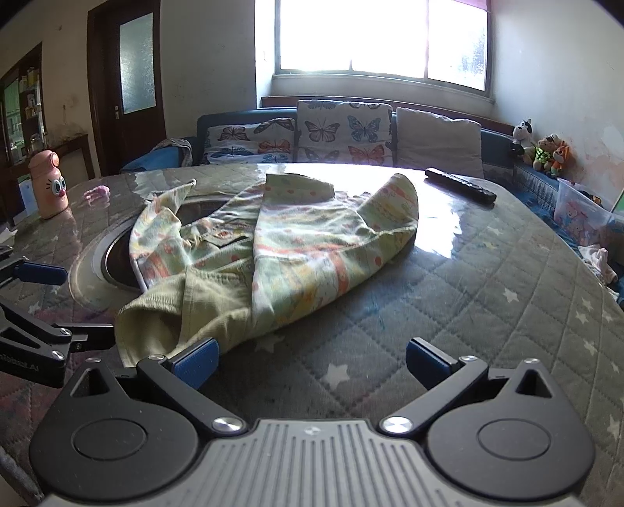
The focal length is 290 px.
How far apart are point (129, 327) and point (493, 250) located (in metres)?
0.391

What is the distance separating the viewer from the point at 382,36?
1.953 metres

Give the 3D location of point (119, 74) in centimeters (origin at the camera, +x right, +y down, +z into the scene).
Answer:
(-181.1, -185.1, 180.7)

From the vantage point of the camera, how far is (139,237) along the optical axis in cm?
28.1

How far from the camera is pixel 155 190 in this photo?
500mm

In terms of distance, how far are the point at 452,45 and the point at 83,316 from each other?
314.2cm

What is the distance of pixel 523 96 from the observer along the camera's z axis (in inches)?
59.94

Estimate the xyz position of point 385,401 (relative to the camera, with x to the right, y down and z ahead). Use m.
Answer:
(0.045, 0.081, 0.161)

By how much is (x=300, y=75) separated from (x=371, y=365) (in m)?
2.662

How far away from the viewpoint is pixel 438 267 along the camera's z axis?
0.287 m

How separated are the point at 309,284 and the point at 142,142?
2781 millimetres

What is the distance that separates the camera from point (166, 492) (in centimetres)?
3.5

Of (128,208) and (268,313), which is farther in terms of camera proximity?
(128,208)

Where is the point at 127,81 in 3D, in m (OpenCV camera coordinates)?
(-1.761, -1.809, 1.910)

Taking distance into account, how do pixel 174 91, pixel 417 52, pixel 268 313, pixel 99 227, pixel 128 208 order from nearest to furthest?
pixel 268 313, pixel 99 227, pixel 128 208, pixel 174 91, pixel 417 52

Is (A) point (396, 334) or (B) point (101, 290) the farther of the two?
(B) point (101, 290)

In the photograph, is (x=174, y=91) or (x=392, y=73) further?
(x=392, y=73)

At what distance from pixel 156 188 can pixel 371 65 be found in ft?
8.238

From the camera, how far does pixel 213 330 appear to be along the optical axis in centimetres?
16.0

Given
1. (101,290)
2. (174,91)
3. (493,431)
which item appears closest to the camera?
(493,431)

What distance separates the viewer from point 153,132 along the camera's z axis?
6.919 feet

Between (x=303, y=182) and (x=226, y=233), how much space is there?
140mm

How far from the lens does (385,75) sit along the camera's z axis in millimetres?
2141
